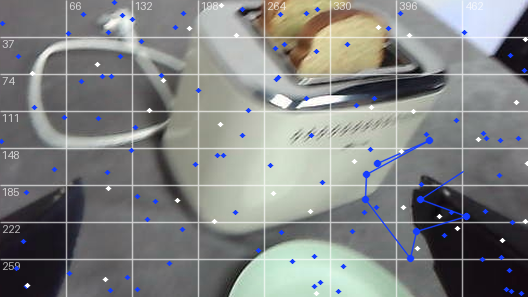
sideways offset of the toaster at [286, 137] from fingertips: right 0.028 m
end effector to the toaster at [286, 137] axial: 0.249 m
